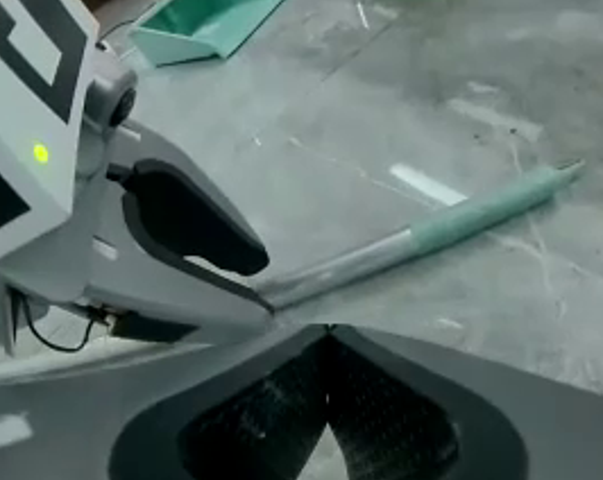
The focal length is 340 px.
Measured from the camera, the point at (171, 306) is 13 cm away.
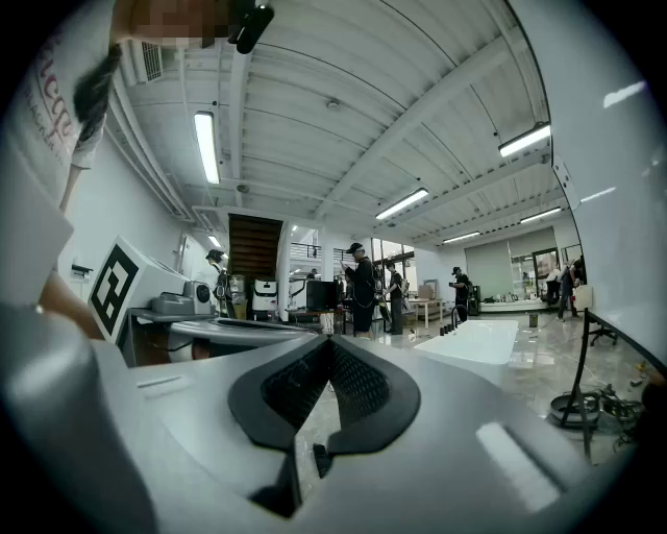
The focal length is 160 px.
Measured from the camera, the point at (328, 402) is 110 cm away.
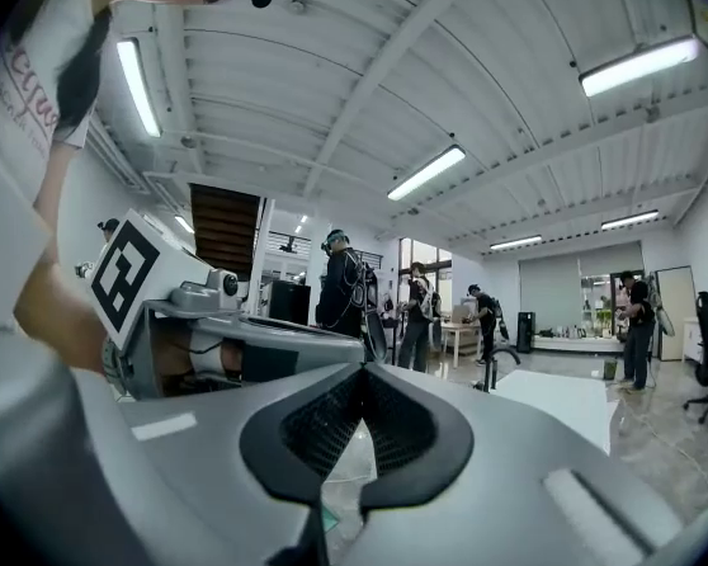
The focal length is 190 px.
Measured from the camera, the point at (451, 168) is 199 cm away.
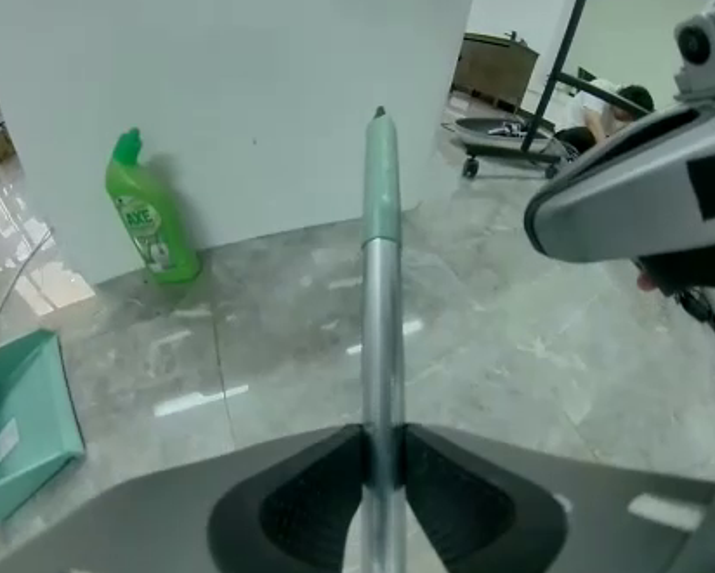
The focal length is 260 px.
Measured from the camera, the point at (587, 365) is 32 cm away.
